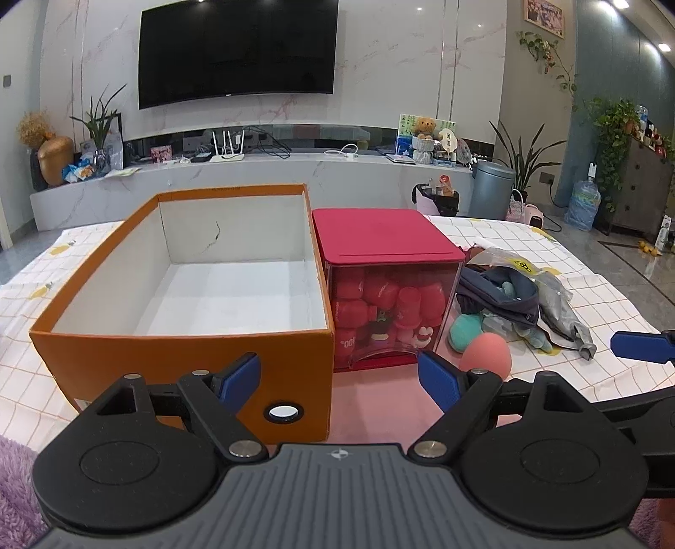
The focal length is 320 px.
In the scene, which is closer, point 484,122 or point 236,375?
point 236,375

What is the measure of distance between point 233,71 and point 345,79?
66.7 centimetres

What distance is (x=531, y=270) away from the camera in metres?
0.367

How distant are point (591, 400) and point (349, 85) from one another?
1927mm

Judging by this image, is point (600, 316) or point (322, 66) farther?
point (322, 66)

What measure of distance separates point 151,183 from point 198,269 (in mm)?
1573

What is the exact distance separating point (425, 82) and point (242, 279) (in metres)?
1.890

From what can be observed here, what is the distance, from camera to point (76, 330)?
191mm

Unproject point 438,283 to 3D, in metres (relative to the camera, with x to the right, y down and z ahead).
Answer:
(0.085, 0.001, 0.263)

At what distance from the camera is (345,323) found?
26.4 cm

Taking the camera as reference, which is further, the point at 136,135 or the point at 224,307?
the point at 136,135

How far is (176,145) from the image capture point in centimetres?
171.8

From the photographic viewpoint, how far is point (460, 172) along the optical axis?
172.9 centimetres

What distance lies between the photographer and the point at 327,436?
0.222m

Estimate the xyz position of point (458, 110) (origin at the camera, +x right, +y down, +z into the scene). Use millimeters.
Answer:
(789, -1136, 1768)

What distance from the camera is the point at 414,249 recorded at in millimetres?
254

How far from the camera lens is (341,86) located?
164.3cm
